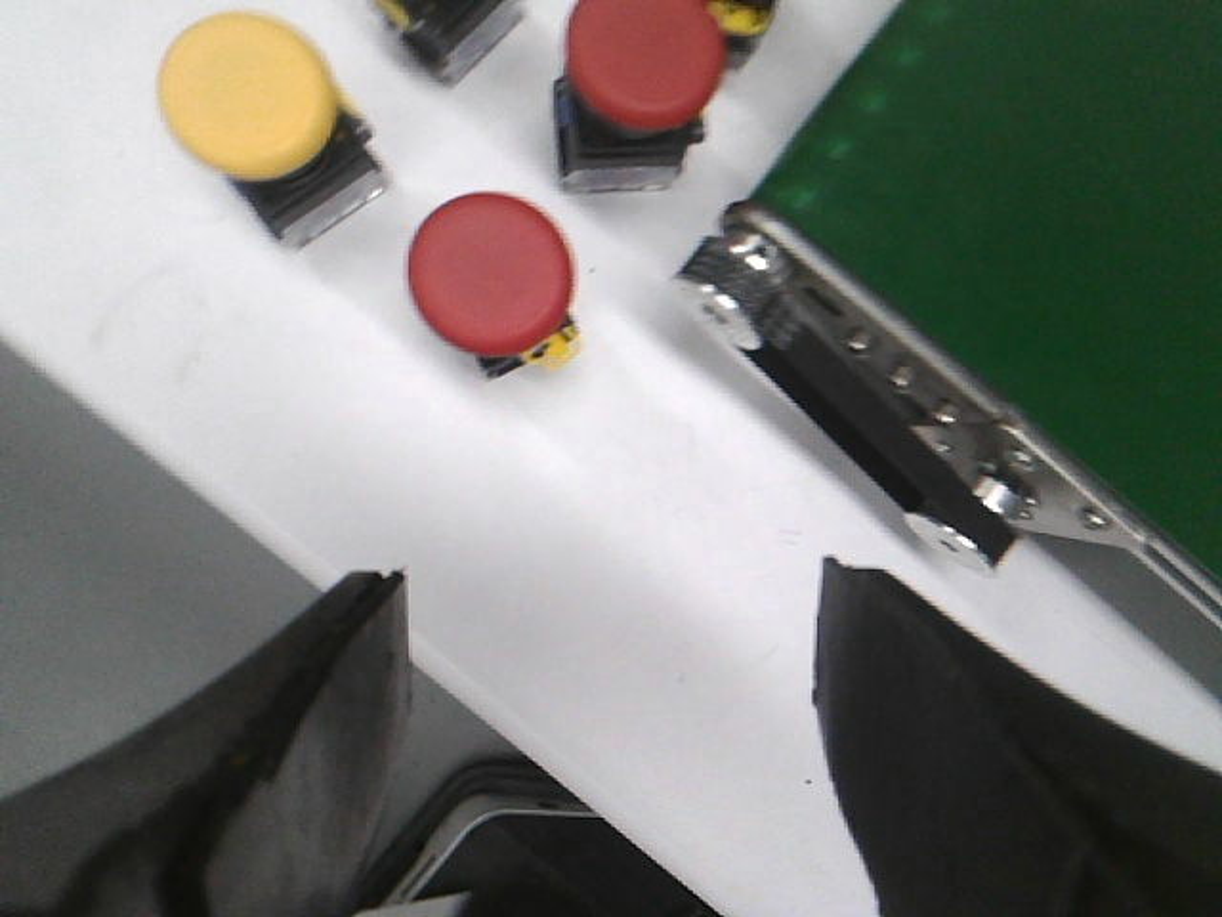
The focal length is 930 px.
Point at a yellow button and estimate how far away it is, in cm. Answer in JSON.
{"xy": [249, 90], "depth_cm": 20.8}
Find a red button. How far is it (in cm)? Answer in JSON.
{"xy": [646, 58], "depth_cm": 21.9}
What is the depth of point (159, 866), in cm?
6.2
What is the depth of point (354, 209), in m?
0.280
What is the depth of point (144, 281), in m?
0.274
